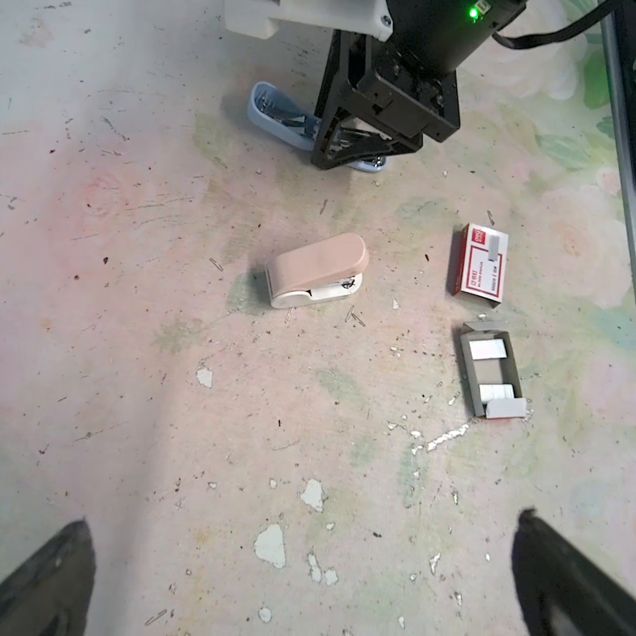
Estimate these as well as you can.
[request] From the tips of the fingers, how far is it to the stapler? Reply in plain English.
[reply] My estimate: 175 millimeters.
